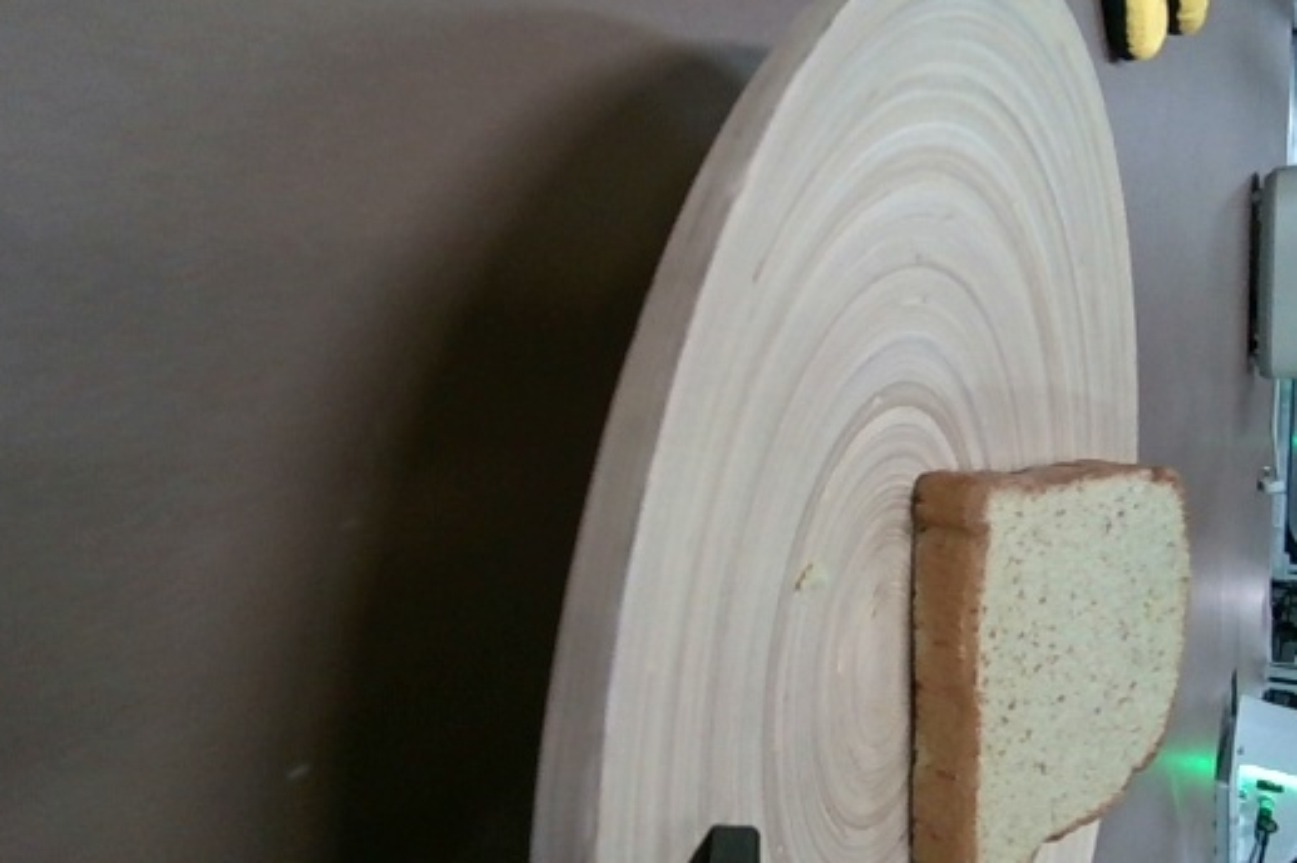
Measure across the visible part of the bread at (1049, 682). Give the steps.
True size ≈ 9.3 cm
Edges: (1048, 839), (1051, 468)
Size in pixels = √((1051 - 1048)² + (839 - 468)²) = 371 px
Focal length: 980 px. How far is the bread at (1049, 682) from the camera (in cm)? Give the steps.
Distance from the camera = focal length · true size / size in pixels = 980 · 9.3 / 371 = 24.6 cm
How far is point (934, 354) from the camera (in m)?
0.212
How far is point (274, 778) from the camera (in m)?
0.116
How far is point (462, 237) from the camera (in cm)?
13.7
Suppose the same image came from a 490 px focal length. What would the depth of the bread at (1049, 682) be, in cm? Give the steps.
Distance from the camera = focal length · true size / size in pixels = 490 · 9.3 / 371 = 12.3 cm
